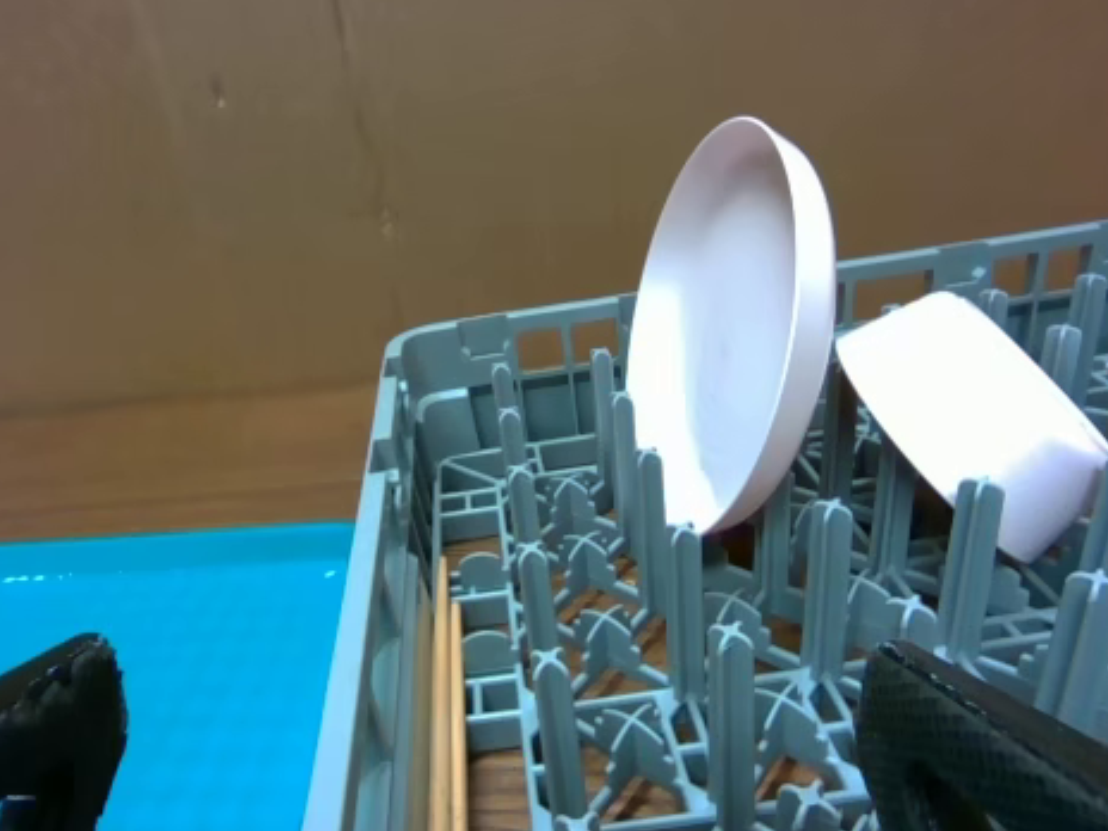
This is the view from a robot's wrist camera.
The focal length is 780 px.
Input: I'm curious how long the white plate at (968, 404) is.
Output: 10.1 cm
Input: Compute the norm of the vector from the grey dish rack at (1106, 629) to the white plate at (968, 404).
Output: 9.5 cm
Input: Which is nearer to us in this shot, the white plate at (968, 404) or the grey dish rack at (1106, 629)?
Output: the grey dish rack
